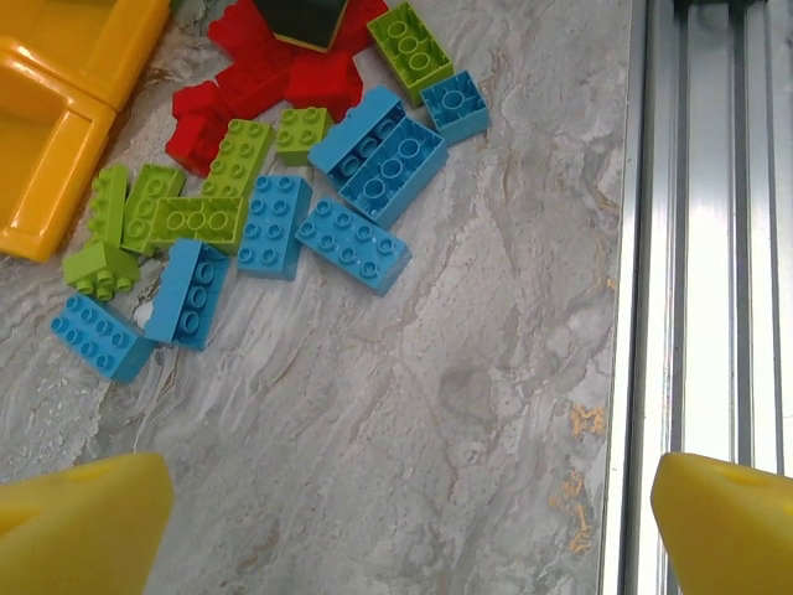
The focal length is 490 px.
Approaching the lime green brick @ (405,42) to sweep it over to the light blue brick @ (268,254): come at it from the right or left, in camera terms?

right

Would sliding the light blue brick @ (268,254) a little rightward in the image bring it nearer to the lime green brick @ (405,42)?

yes

